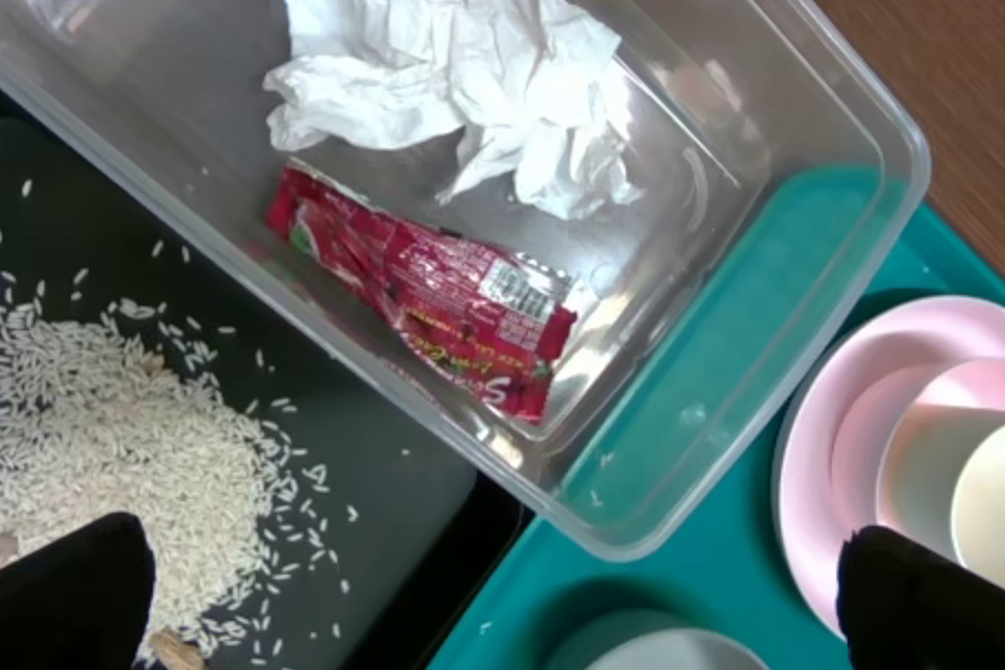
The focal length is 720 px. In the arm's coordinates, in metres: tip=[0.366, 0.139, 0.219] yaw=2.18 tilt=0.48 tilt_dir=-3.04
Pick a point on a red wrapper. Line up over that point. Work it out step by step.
Red wrapper: at (469, 300)
Going straight down, the gripper lands at: (393, 391)
Offset right in the picture ≈ 0.040 m
Offset up in the picture ≈ 0.024 m
Picture right, in the arm's axes = (cos(yaw), sin(yaw)) = (cos(2.18), sin(2.18)) = (-0.572, 0.820)
Picture up, in the arm's axes = (-sin(yaw), cos(yaw)) = (-0.820, -0.572)
Move = offset right · picture right + offset up · picture up = 0.040 · (-0.572, 0.820) + 0.024 · (-0.820, -0.572) = (-0.043, 0.019) m
New position = tip + move = (0.366, 0.139) + (-0.043, 0.019) = (0.323, 0.158) m
Distance to move = √((-0.043)² + 0.019²) = 0.047 m
Lined up already (within 0.02 m)? 0.047 ≥ 0.02, so no
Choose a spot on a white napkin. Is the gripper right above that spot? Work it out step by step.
White napkin: at (449, 49)
Going straight down, the gripper lands at: (393, 391)
Offset right in the picture ≈ 0.024 m
Offset up in the picture ≈ 0.118 m
Picture right, in the arm's axes = (cos(yaw), sin(yaw)) = (cos(2.18), sin(2.18)) = (-0.572, 0.820)
Picture up, in the arm's axes = (-sin(yaw), cos(yaw)) = (-0.820, -0.572)
Move = offset right · picture right + offset up · picture up = 0.024 · (-0.572, 0.820) + 0.118 · (-0.820, -0.572) = (-0.110, -0.048) m
New position = tip + move = (0.366, 0.139) + (-0.110, -0.048) = (0.256, 0.091) m
Distance to move = √((-0.110)² + (-0.048)²) = 0.120 m
Lined up (within 0.02 m)? 0.120 ≥ 0.02, so no
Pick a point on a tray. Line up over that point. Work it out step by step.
Tray: at (715, 577)
Going straight down, the gripper lands at: (393, 391)
Offset right in the picture ≈ 0.170 m
Offset up in the picture ≈ -0.115 m
Picture right, in the arm's axes = (cos(yaw), sin(yaw)) = (cos(2.18), sin(2.18)) = (-0.572, 0.820)
Picture up, in the arm's axes = (-sin(yaw), cos(yaw)) = (-0.820, -0.572)
Move = offset right · picture right + offset up · picture up = 0.170 · (-0.572, 0.820) + (-0.115) · (-0.820, -0.572) = (-0.003, 0.205) m
New position = tip + move = (0.366, 0.139) + (-0.003, 0.205) = (0.363, 0.344) m
Distance to move = √((-0.003)² + 0.205²) = 0.205 m
Lined up already (within 0.02 m)? 0.205 ≥ 0.02, so no
